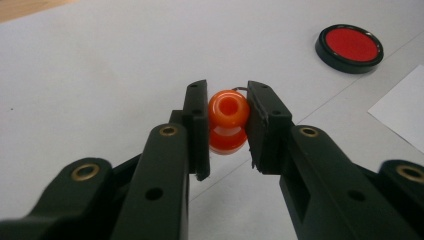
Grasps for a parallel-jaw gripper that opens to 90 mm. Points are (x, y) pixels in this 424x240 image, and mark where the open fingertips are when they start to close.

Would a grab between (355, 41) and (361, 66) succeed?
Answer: No

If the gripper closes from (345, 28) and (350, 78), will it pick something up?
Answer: Yes

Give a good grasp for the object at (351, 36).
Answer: [[310, 34], [386, 70]]

